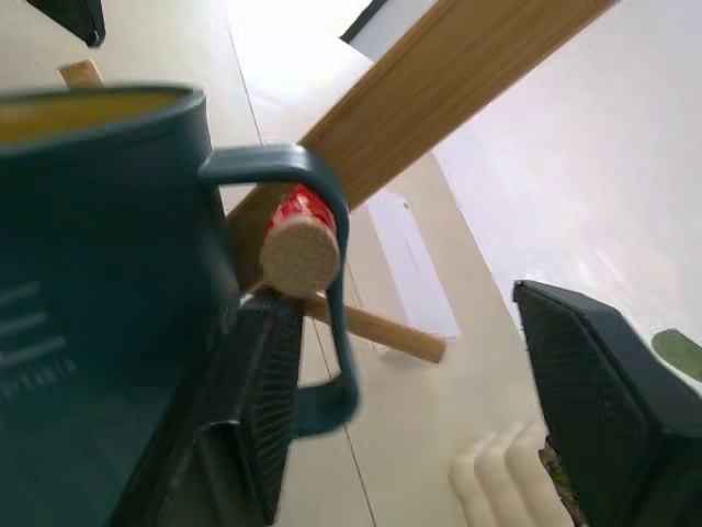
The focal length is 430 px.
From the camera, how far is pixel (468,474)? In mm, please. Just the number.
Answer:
326
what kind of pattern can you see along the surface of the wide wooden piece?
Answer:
it has wood grain lines running along its length.
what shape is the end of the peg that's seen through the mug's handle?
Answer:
the end of the peg is round.
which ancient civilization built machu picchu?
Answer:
machu picchu was built by the inca.
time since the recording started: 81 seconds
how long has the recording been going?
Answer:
the recording has been going for 81 seconds.
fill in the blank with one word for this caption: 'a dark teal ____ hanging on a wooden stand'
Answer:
mug
